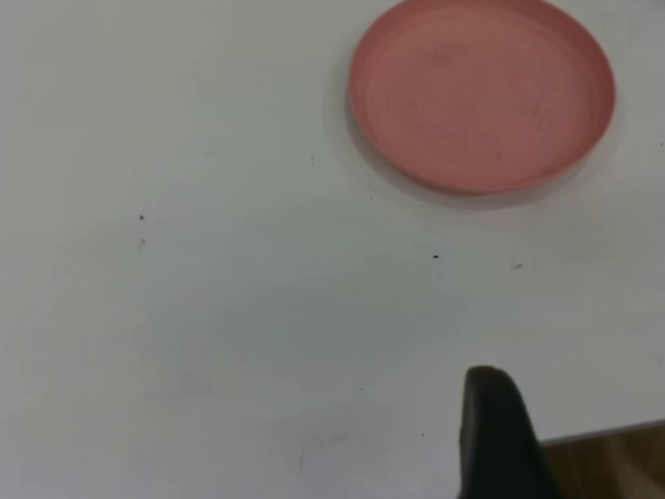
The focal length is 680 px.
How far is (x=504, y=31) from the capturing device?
0.55 m

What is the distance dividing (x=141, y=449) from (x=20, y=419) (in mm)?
80

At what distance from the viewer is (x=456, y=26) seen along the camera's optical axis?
0.56 m

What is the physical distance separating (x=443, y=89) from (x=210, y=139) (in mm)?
185

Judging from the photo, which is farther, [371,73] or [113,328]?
[371,73]

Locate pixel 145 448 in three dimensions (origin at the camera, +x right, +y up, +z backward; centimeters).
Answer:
(-11.4, -12.2, -41.8)

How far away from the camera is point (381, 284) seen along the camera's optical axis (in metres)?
0.46

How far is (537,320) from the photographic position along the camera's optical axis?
447mm

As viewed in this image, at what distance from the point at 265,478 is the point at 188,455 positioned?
0.05m

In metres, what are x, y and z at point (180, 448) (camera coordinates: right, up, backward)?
(-0.093, -0.122, -0.417)

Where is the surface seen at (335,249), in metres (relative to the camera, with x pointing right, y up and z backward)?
(0.002, 0.000, -0.477)

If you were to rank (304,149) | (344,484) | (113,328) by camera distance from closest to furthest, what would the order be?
1. (344,484)
2. (113,328)
3. (304,149)

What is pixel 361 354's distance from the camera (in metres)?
0.44

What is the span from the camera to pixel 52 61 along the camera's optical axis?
0.56 meters

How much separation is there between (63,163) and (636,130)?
0.43m

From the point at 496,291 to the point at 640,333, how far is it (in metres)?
0.10

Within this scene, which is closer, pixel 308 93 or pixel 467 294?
pixel 467 294

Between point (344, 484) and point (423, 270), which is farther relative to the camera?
point (423, 270)

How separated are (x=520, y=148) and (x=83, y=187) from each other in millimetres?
324

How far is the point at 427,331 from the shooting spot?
0.45 metres

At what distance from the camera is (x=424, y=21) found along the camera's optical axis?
556 millimetres

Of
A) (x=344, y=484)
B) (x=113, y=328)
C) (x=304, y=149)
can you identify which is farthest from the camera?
(x=304, y=149)

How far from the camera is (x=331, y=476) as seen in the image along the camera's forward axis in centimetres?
40.6
